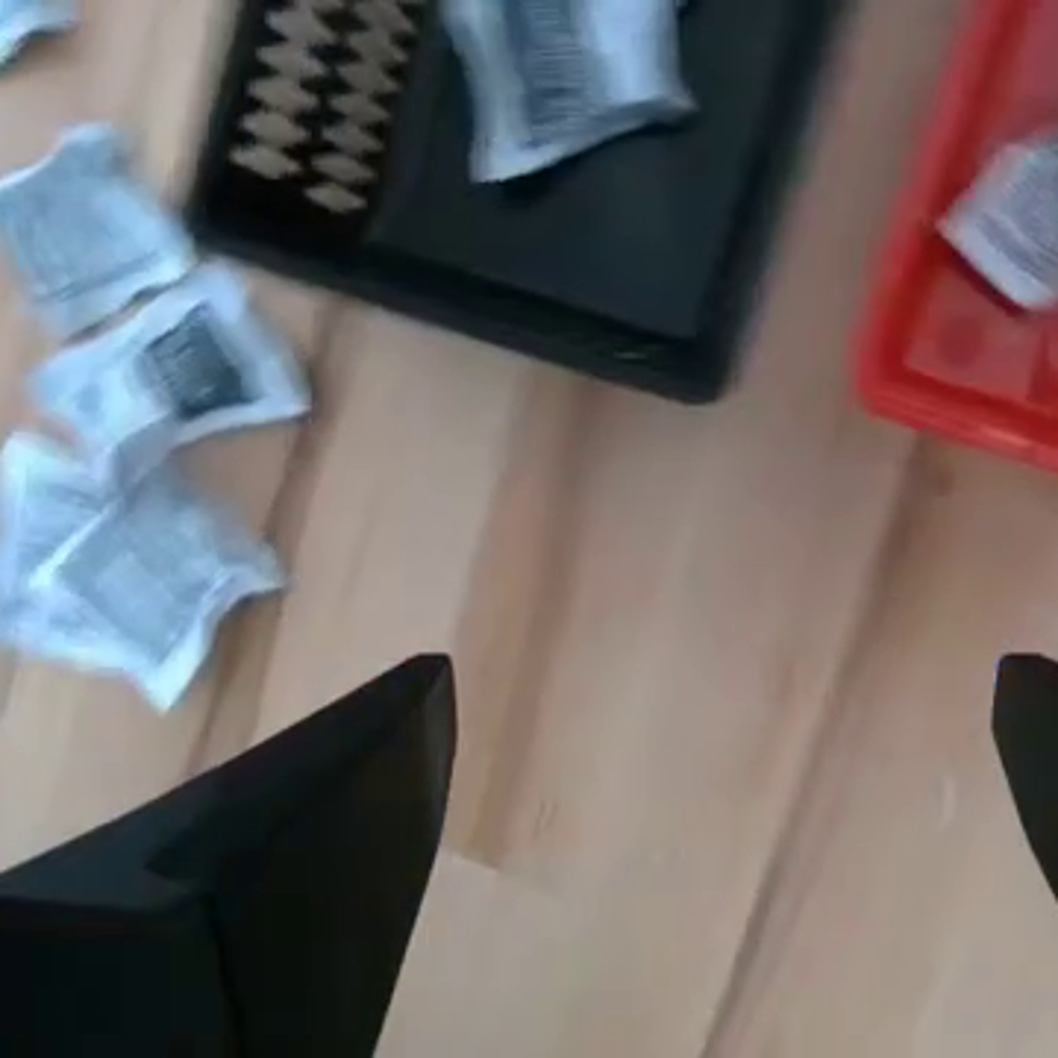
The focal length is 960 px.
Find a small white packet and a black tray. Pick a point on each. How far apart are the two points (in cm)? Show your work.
Small white packet: at (89, 236), depth ≈ 24.1 cm
Black tray: at (592, 263), depth ≈ 22.4 cm
Difference in the image plane ≈ 13.0 cm
Depth difference = 24.1 - 22.4 = 1.7 cm
Straight-line distance = √(difference in the image plane² + depth difference²) = √(13.0² + 1.7²) = 13.1 cm
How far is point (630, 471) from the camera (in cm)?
23.0
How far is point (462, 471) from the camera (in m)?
0.235
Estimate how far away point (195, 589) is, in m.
0.235
